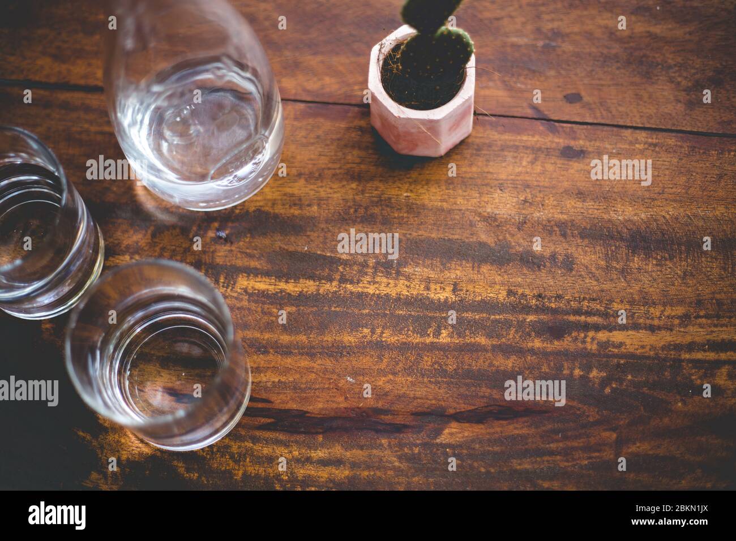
### How far does the camera sit from the drinking glass located at (158, 355), in centimetres? Digits only.
46.2

### Camera-to-glass rim located at (159, 418) range, in centimetres? Digits only.
37.9

### From where this photo was taken, how far away is the point at (583, 1), in centimetres? Digits only.
49.0

